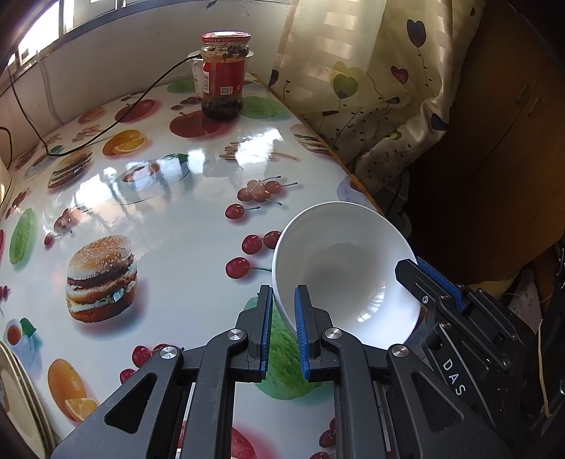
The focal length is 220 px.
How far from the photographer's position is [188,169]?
8.87 inches

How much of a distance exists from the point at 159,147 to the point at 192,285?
7.68 inches

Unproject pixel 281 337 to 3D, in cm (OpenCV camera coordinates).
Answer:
(0.0, 8.0, 15.8)

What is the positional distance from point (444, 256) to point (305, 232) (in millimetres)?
875

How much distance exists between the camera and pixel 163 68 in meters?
0.31

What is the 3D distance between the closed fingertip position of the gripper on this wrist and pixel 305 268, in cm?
2.6

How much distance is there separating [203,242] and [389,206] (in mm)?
556

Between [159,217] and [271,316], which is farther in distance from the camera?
[159,217]

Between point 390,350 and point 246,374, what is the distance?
0.05m

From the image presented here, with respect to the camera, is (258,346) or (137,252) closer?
(258,346)

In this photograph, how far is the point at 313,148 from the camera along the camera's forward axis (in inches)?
10.83

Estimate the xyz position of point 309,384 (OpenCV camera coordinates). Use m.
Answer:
(0.022, 0.117, 0.141)

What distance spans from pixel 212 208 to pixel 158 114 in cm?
23.6

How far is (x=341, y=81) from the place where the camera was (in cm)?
31.7

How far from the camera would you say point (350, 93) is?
326mm

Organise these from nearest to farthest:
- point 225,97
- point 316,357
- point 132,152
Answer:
point 316,357
point 132,152
point 225,97

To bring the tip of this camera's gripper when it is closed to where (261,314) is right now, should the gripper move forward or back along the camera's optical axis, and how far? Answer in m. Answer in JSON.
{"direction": "back", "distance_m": 0.038}

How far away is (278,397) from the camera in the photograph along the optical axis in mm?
133

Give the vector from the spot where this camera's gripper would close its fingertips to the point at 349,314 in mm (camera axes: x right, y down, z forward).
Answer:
(51, 23, 18)

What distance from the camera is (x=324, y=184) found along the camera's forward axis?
24.3 centimetres

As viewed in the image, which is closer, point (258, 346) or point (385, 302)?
point (258, 346)

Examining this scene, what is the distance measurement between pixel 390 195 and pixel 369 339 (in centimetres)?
52.7

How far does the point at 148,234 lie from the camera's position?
17.9cm

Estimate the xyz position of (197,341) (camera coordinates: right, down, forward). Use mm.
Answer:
(-64, 81, 144)

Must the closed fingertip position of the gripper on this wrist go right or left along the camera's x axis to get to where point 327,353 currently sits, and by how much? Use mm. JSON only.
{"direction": "right", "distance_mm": 18}

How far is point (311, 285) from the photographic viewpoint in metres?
0.15

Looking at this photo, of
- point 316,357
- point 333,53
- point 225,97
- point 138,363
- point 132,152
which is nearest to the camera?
point 316,357
